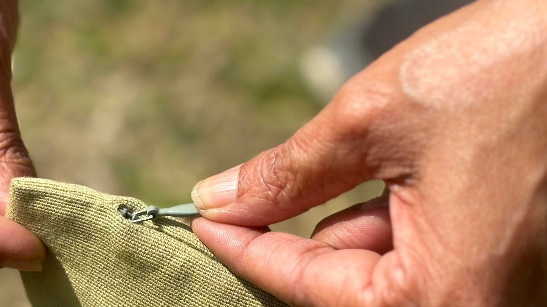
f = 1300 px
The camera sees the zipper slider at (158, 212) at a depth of 0.315 meters.
